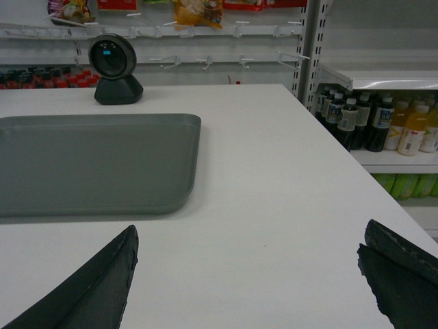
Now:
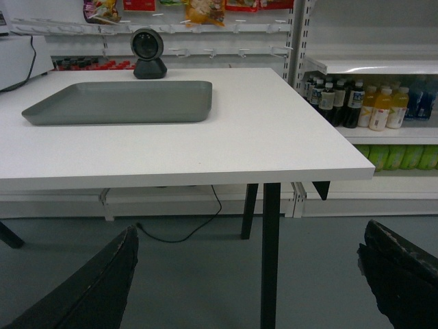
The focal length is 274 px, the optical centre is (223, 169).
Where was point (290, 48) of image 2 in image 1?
[302, 54]
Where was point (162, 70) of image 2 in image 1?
[135, 92]
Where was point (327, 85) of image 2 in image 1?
[349, 101]
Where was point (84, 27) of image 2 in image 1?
[51, 30]
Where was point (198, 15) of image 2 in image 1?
[190, 15]
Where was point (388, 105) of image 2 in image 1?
[424, 126]
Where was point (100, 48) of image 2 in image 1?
[73, 55]
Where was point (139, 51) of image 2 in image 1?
[102, 66]
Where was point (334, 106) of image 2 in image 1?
[356, 126]
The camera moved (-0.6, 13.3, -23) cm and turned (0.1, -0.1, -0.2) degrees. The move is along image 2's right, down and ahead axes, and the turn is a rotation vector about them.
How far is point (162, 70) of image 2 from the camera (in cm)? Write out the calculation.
Same point in image 1: (135, 92)
Lens distortion: small
Corrected for the turn = (135, 92) rotated by (-0.1, 0.1, 0.2) degrees = (136, 92)
Parallax in x = 136 - 162 = -26 px
Pixels from centre = 136 - 223 = -87 px
Depth = (focal length * move right - pixels from centre * move ahead) / parallax = (274 * (-0.6) - (-87) * (-23)) / (-26) = (-164.4 - 2001) / (-26) = -2165.4 / (-26) = 83.3 cm
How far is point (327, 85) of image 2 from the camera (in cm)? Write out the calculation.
Same point in image 1: (349, 101)
Lens distortion: small
Corrected for the turn = (349, 101) rotated by (-0.1, 0.1, 0.2) degrees = (350, 102)
Parallax in x = 350 - 327 = 23 px
Pixels from centre = 350 - 223 = 127 px
Depth = (focal length * move right - pixels from centre * move ahead) / parallax = (274 * (-0.6) - 127 * (-23)) / 23 = (-164.4 - (-2921)) / 23 = 2756.6 / 23 = 119.9 cm
